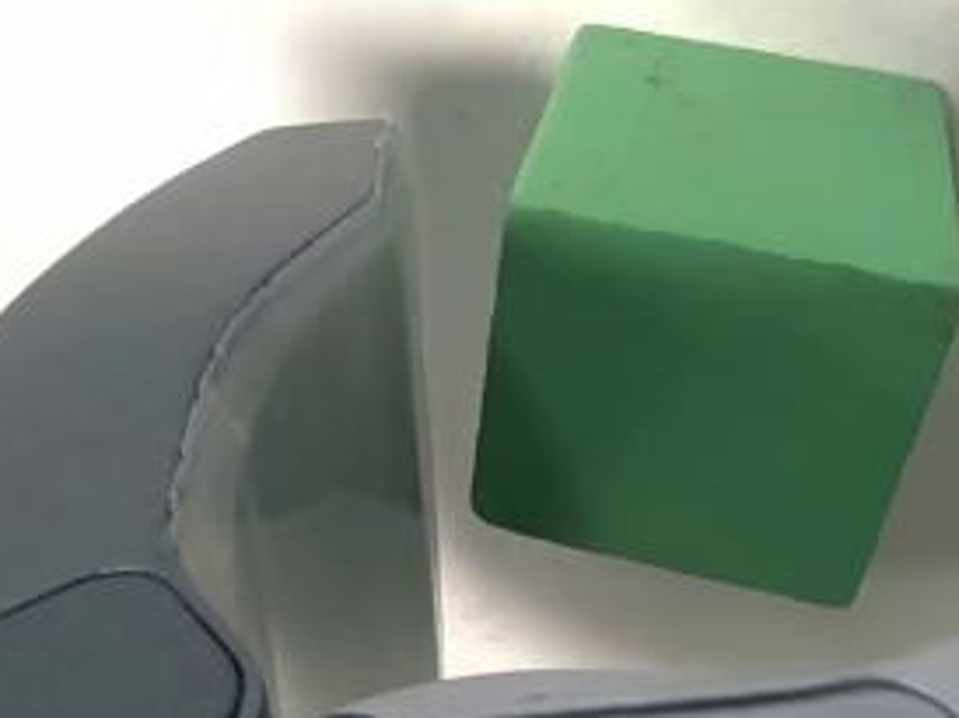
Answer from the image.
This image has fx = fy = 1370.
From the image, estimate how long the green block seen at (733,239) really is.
Taking its longest dimension, the green block seen at (733,239) measures about 2.1 inches.
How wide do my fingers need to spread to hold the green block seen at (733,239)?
The real-world width of the green block seen at (733,239) is close to 1.5 inches.
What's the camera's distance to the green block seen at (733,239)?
The distance between the camera and the green block seen at (733,239) comes out to 4.6 inches.
